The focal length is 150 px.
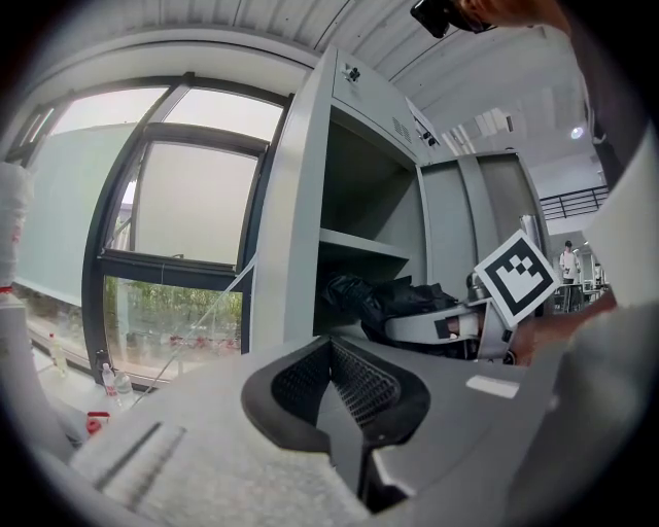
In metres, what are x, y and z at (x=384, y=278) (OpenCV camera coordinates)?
(0.151, 0.048, 0.397)

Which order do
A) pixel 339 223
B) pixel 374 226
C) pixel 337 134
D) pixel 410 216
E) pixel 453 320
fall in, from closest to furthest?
pixel 453 320
pixel 337 134
pixel 410 216
pixel 374 226
pixel 339 223

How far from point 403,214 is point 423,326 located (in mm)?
305

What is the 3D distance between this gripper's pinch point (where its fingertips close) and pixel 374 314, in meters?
0.10

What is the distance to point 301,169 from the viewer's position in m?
0.16

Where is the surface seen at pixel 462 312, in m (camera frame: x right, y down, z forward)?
(0.135, 0.052, 0.121)

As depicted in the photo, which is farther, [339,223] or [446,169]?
[339,223]

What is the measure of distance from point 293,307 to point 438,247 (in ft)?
1.00

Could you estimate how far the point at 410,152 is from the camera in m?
0.31

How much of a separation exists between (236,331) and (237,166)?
106.3cm

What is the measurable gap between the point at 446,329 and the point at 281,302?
172 millimetres

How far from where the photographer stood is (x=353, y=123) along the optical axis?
0.23 m

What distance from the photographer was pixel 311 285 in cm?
15.2

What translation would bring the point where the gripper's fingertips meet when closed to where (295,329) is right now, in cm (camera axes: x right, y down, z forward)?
(-3.9, 1.3, 2.9)

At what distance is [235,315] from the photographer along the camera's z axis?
0.85m

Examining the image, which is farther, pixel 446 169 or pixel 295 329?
pixel 446 169

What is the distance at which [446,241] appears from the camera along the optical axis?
271 millimetres

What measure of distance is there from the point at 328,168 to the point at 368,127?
0.519 feet

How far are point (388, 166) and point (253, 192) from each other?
0.74m

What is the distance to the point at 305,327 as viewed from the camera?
14.4cm

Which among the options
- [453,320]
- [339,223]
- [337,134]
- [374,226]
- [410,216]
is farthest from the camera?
[339,223]

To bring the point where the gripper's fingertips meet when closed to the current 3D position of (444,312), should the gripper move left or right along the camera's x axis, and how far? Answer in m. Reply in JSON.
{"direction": "right", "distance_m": 0.111}

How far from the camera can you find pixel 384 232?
1.361ft

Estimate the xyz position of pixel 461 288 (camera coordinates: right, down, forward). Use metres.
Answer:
(0.256, 0.054, 0.239)

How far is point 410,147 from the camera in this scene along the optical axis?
0.31m

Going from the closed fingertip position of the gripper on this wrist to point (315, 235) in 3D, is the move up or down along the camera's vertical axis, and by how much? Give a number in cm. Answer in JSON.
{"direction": "up", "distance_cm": 8.0}

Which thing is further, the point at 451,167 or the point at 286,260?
the point at 451,167
